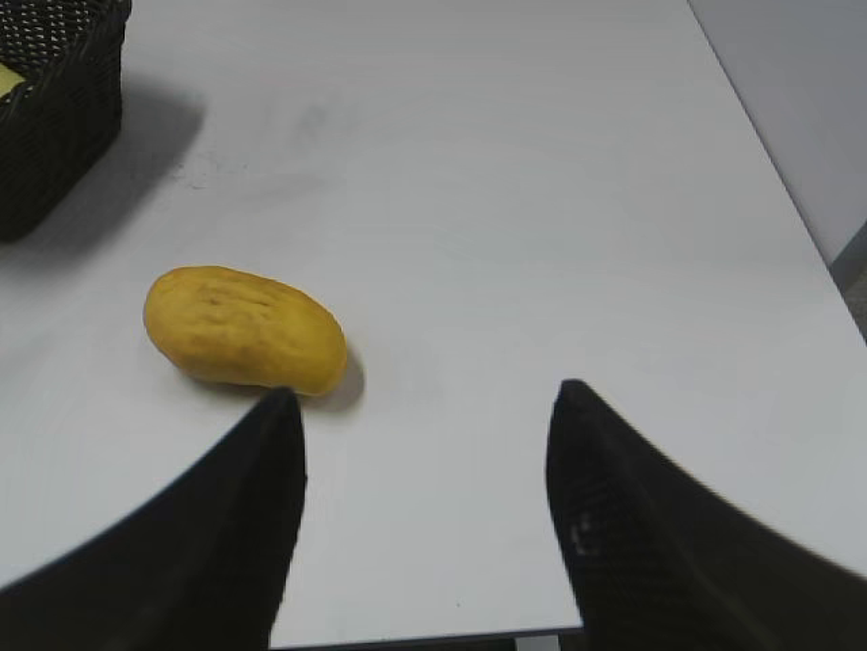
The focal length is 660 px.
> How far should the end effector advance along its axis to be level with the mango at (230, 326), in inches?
7.9 inches along the approach axis.
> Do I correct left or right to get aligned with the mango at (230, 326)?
Left, judging by the image.
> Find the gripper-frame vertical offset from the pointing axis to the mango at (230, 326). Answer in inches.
It's 3.0 inches down in the gripper's frame.
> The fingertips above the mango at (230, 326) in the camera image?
No.
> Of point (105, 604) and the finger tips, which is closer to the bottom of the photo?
Point (105, 604) is closer to the bottom edge than the finger tips.
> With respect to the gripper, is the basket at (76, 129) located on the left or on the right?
Left, I think.
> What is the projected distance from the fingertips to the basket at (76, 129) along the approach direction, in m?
Estimated 0.339 meters.
